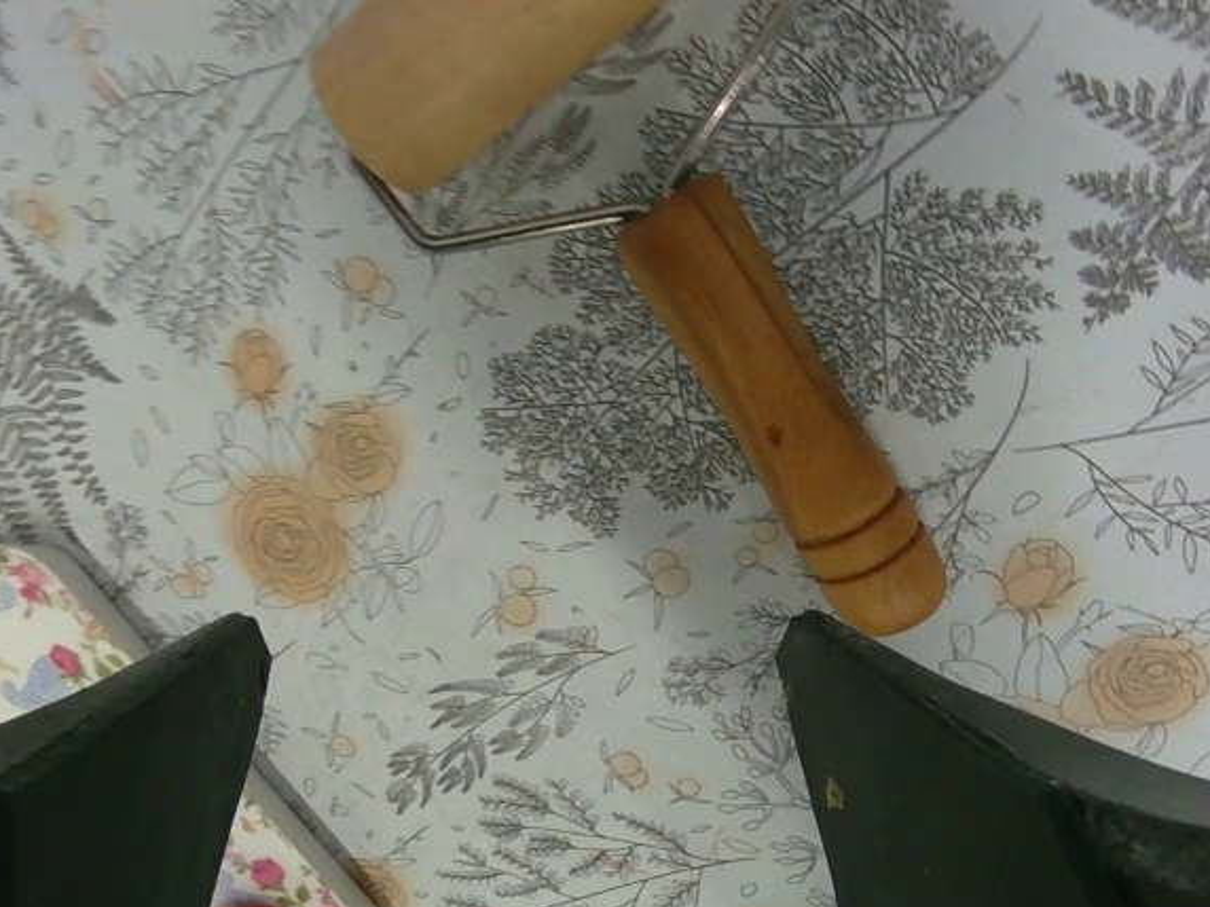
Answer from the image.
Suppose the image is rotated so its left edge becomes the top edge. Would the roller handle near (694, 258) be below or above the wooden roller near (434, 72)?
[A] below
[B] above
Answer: [A] below
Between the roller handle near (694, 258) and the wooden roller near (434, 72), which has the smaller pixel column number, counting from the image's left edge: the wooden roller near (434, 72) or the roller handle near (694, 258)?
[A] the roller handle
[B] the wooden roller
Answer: [B] the wooden roller
